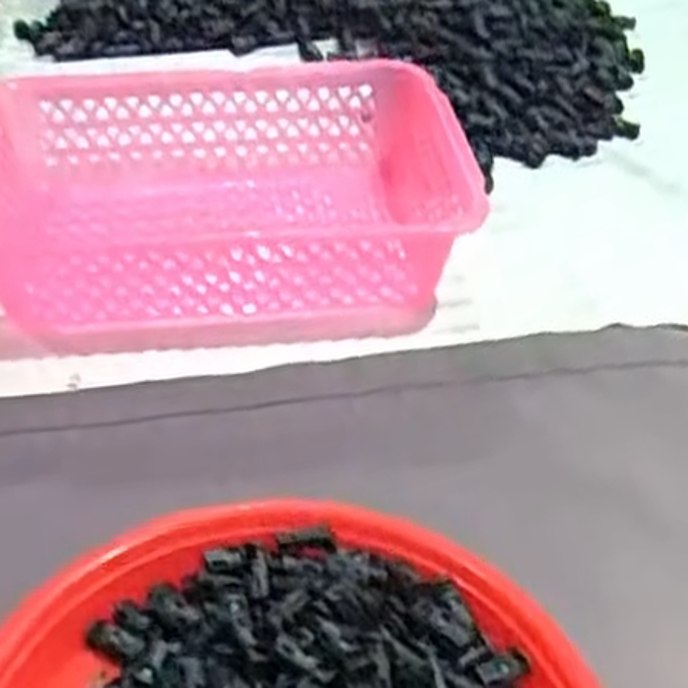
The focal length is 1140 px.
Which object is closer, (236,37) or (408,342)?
(408,342)

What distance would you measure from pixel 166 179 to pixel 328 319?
19.2cm

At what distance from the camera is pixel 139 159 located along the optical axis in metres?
0.81

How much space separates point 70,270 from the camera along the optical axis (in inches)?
24.52

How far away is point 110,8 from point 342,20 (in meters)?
0.23

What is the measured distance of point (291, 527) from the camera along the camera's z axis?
1.719ft

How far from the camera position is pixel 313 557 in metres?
0.51

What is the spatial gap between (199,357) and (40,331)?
0.326 feet

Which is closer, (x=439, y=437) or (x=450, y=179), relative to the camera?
(x=439, y=437)

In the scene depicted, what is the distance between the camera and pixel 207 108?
2.625 ft

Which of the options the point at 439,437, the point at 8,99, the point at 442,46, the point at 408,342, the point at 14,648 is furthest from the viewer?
the point at 442,46

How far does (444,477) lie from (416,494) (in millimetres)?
17

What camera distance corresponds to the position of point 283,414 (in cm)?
62.6

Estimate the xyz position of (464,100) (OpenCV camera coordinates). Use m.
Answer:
(0.088, -0.180, 0.849)

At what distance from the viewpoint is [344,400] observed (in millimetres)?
633

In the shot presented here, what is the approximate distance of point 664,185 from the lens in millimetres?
861

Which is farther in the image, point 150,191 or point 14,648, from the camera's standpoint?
point 150,191

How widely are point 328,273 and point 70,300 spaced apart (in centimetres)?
15.0

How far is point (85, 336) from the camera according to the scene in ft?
2.24

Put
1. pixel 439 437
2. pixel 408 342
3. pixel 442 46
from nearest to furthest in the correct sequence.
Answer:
pixel 439 437
pixel 408 342
pixel 442 46

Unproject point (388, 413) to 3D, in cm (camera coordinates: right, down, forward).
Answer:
(2.4, 3.8, 62.4)

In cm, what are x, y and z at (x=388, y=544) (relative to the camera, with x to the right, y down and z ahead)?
(2.0, 9.1, 51.9)

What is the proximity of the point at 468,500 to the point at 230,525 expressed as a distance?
0.12 meters
